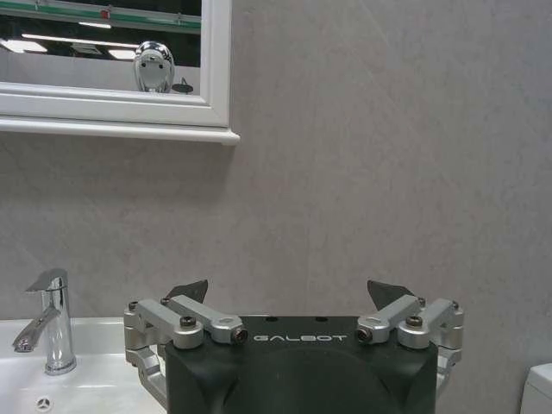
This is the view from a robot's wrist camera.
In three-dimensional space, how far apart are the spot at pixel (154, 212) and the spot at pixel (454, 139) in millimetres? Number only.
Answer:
641
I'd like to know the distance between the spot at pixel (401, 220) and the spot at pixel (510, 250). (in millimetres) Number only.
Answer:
284
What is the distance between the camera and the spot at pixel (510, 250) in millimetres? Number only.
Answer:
758
